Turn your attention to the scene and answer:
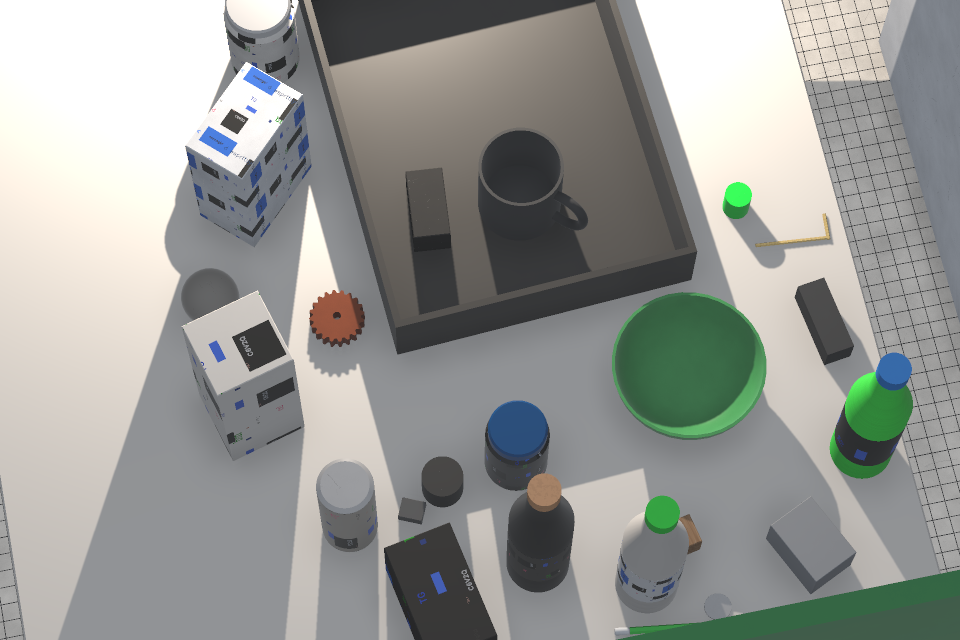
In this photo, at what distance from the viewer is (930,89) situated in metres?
3.692

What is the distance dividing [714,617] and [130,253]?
0.677m

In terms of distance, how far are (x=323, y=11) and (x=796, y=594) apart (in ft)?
2.513

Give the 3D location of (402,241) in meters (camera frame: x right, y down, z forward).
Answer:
(-0.077, -0.078, 2.797)

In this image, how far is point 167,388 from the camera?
9.003ft

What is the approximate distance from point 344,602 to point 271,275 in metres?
0.341

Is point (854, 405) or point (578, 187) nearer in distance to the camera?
point (854, 405)

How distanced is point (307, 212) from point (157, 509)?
337 mm

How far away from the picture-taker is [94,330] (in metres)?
2.765

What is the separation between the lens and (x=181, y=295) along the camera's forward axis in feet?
8.988

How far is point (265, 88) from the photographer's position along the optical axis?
2.671 meters

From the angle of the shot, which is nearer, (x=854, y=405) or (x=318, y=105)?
(x=854, y=405)

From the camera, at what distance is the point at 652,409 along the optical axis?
8.958 ft

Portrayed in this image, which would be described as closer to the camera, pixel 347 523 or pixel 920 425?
pixel 347 523

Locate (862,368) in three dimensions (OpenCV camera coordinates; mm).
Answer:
(373, 47, 2756)

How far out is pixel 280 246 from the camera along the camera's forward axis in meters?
2.797

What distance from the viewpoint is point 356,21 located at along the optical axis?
288.2 cm

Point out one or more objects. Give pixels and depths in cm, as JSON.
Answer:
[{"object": "ball", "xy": [207, 292], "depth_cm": 271.9}, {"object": "can", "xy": [347, 504], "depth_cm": 256.4}]
